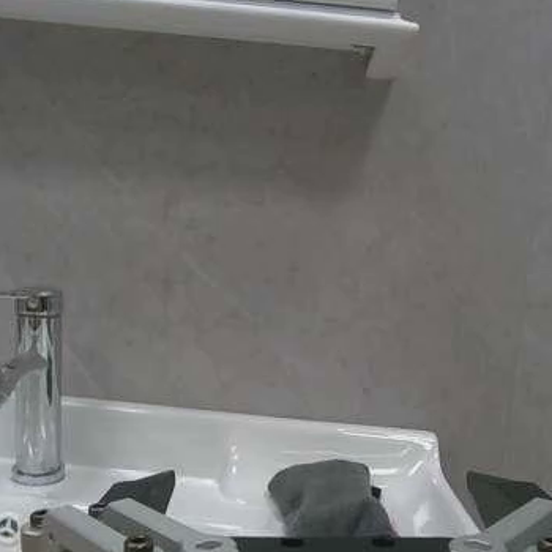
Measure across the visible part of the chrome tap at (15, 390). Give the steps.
Actual size: about 18.5 cm
Edge pixels: (13, 291), (17, 481)
Size in pixels = sqrt((17 - 13)^2 + (481 - 291)^2) = 190 px
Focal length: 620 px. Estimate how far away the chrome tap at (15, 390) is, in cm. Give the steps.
Distance = focal length * actual size / size in pixels = 620 * 18.5 / 190 = 60.4 cm
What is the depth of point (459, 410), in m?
0.66
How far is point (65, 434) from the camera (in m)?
0.64
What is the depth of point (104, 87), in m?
0.61
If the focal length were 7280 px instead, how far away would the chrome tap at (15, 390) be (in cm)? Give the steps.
Distance = focal length * actual size / size in pixels = 7280 * 18.5 / 190 = 708.8 cm
